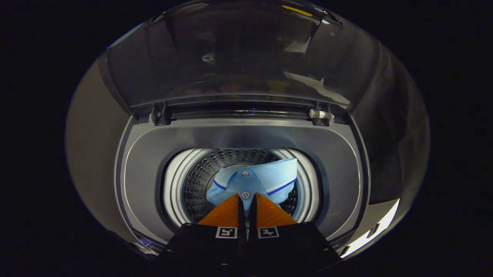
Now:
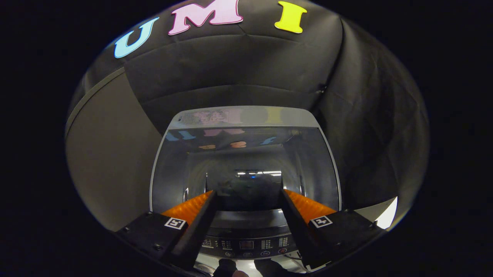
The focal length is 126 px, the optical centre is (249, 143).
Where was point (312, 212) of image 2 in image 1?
on the gripper
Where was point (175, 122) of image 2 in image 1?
moved
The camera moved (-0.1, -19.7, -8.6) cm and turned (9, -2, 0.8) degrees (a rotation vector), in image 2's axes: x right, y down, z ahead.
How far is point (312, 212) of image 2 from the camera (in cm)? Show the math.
Same point in image 1: it moves with the camera, so can't triangulate
Depth ≈ 9.0 cm
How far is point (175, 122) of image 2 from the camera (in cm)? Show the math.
Same point in image 1: it moved, so can't triangulate
Depth ≈ 27.7 cm
